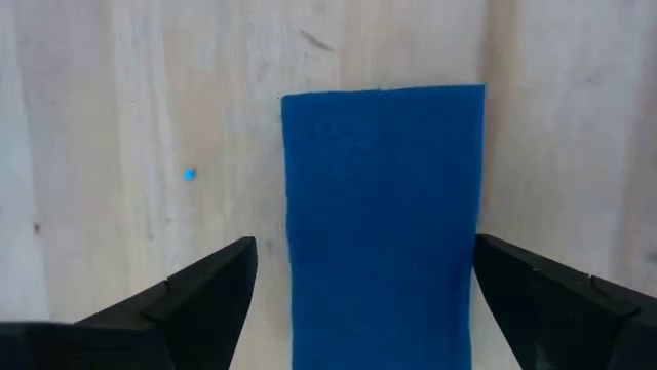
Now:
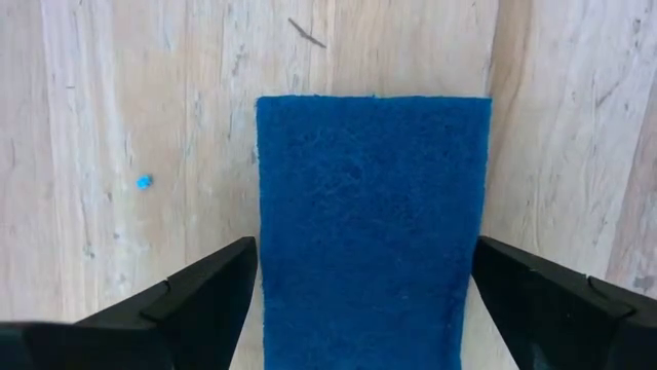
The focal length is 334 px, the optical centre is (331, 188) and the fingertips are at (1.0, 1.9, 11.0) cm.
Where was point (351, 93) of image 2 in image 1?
[358, 86]
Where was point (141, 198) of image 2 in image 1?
[187, 188]
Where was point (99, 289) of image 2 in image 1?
[158, 265]
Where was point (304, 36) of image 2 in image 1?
[314, 43]
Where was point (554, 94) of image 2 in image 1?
[547, 74]
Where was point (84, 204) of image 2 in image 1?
[145, 194]
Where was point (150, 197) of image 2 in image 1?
[194, 187]
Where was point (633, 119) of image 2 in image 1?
[627, 95]
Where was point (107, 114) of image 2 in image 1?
[160, 121]
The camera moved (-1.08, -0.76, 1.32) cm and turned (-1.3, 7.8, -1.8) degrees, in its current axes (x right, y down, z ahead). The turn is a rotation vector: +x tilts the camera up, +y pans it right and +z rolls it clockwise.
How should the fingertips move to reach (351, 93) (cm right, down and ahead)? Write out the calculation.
Match in image 1: (358, 86)
Lens distortion: small
With the camera's turn undone = (358, 86) rotated by (1.3, -7.8, 1.8) degrees = (316, 78)
Parallax in x = 316 − 351 = -35 px
Pixels from centre = 316 − 331 = -15 px
Depth = (focal length × move right − pixels from centre × move ahead) ÷ parallax = (334 × (-1.08) − (-15) × 1.32) ÷ (-35) = (-360.72 − (-19.8)) ÷ (-35) = -340.92 ÷ (-35) = 9.7 cm
Right of the camera = (x − centre x) × depth ÷ focal length = (351 − 331) × 9.7 ÷ 334 = 0.6 cm
Down from the camera = (y − centre y) × depth ÷ focal length = (93 − 188) × 9.7 ÷ 334 = -2.8 cm
From the fingertips = (right, down, depth) − fingertips = (0.6, -2.8, 9.7) − (1.0, 1.9, 11.0) = (-0.4, -4.7, -1.3) cm
Would the fingertips close on that exact spot? no
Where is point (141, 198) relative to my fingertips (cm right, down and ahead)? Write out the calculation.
Match in image 1: (187, 188)
Lens distortion: small
With the camera's turn undone = (187, 188) rotated by (1.3, -7.8, 1.8) degrees = (129, 175)
Parallax in y = 175 − 198 = -23 px
Pixels from centre = 175 − 188 = -13 px
Depth = (focal length × move down − pixels from centre × move ahead) ÷ parallax = (334 × (-0.76) − (-13) × 1.32) ÷ (-23) = (-253.84 − (-17.16)) ÷ (-23) = -236.68 ÷ (-23) = 10.3 cm
Right of the camera = (x − centre x) × depth ÷ focal length = (141 − 331) × 10.3 ÷ 334 = -5.9 cm
Down from the camera = (y − centre y) × depth ÷ focal length = (198 − 188) × 10.3 ÷ 334 = 0.3 cm
From the fingertips = (right, down, depth) − fingertips = (-5.9, 0.3, 10.3) − (1.0, 1.9, 11.0) = (-6.9, -1.6, -0.7) cm
Would the fingertips close on that exact spot? no
